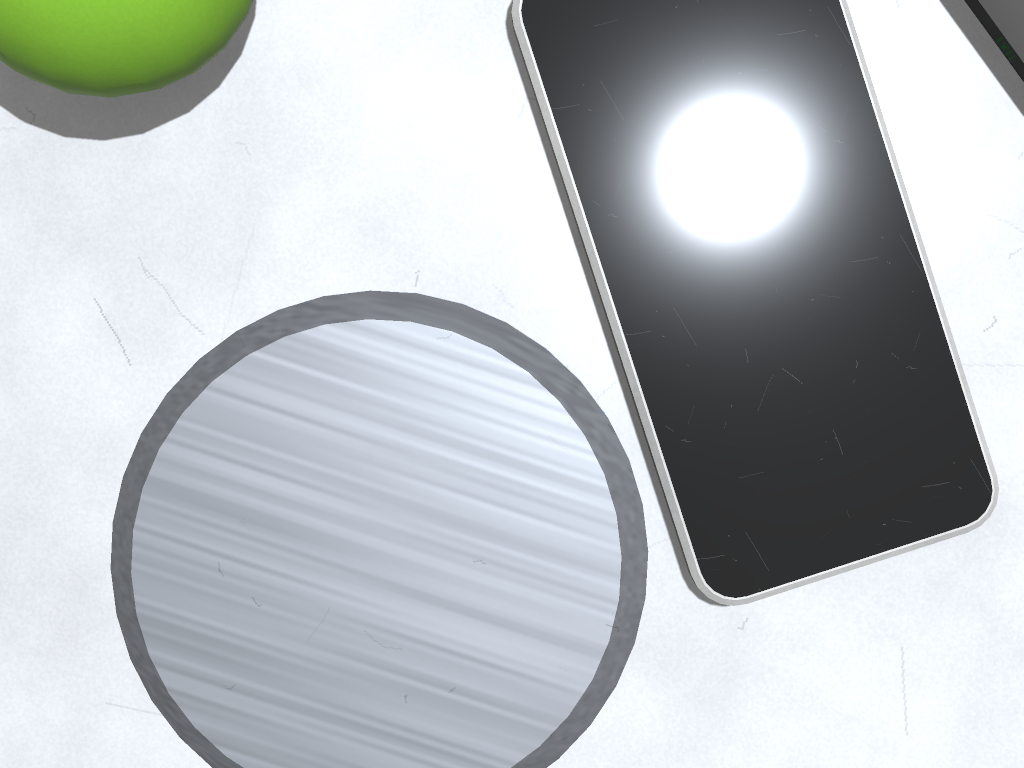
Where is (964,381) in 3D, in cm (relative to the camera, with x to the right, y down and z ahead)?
(9.6, -0.1, 27.7)

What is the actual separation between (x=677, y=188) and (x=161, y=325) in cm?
11.5

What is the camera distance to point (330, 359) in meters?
0.174

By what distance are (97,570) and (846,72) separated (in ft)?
0.636

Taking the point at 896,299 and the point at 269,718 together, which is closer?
the point at 269,718

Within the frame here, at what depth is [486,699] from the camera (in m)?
0.175

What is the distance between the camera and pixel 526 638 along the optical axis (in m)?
0.175

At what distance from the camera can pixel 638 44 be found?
274 mm

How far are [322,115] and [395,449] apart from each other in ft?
0.427

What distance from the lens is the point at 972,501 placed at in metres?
0.277

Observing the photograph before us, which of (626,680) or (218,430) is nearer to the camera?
(218,430)

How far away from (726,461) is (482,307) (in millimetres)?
62

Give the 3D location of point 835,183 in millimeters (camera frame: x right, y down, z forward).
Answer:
(68, -42, 275)

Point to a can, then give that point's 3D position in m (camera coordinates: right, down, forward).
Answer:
[379,543], at (-0.018, 0.021, 0.175)

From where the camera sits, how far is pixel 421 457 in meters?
0.174

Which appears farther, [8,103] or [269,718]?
[8,103]

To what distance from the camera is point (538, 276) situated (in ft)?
0.931

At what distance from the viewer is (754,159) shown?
27.5 cm
